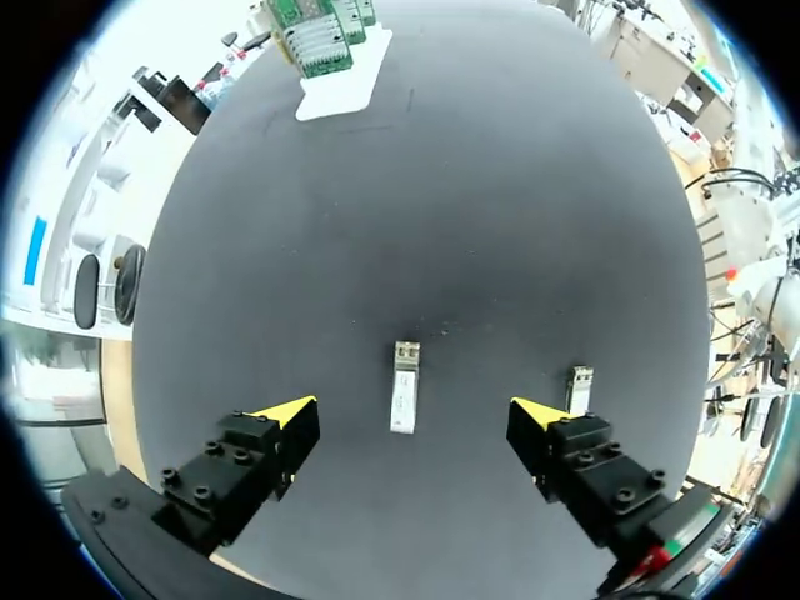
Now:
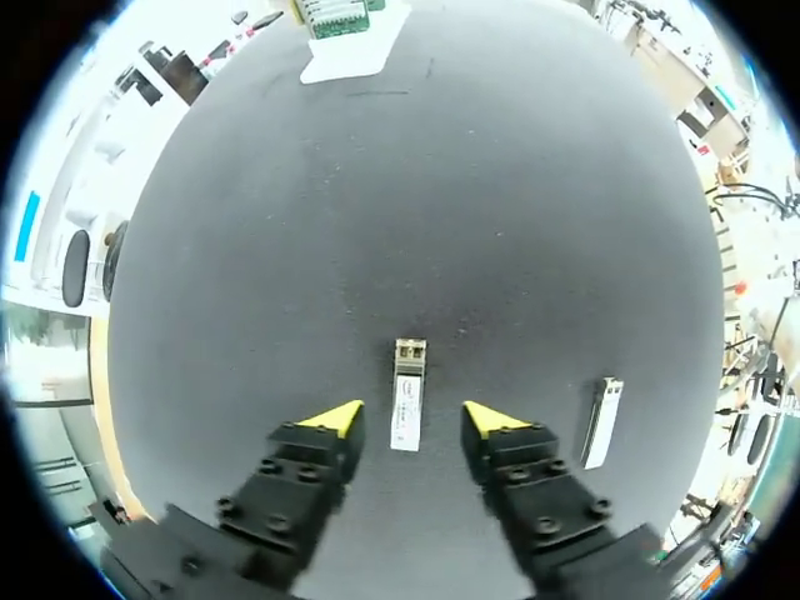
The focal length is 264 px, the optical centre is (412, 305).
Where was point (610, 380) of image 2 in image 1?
[580, 368]
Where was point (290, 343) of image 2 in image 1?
[304, 350]
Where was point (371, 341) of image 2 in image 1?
[372, 346]
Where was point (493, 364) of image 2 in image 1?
[474, 358]
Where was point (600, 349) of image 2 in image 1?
[573, 341]
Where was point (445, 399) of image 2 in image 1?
[436, 389]
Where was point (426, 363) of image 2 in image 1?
[420, 360]
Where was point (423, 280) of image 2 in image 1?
[412, 292]
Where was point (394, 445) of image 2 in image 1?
[393, 428]
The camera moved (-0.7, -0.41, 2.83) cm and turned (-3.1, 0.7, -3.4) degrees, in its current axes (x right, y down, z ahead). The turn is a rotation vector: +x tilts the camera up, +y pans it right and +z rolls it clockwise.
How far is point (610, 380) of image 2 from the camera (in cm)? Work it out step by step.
Same point in image 1: (580, 368)
Lens distortion: too large to triangulate
Estimated depth ≈ 11.4 cm
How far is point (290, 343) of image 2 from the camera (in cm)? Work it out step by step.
Same point in image 1: (304, 350)
Lens distortion: too large to triangulate
Estimated depth ≈ 13.2 cm
